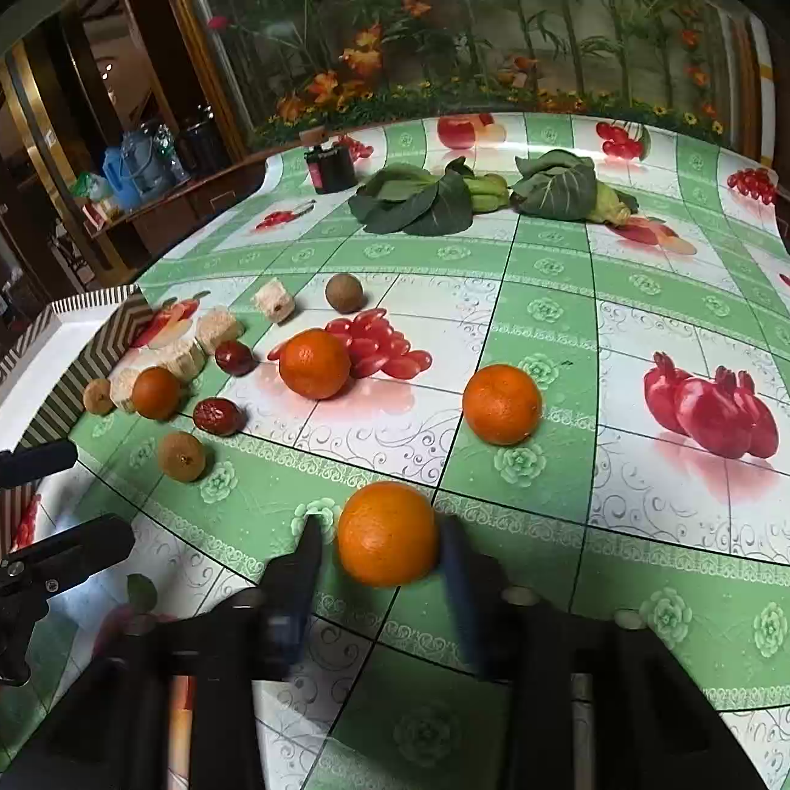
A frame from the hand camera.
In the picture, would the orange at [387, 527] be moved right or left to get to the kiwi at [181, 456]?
left
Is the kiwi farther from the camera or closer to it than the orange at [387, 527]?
farther
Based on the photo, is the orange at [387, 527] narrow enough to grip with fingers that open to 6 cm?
Yes.
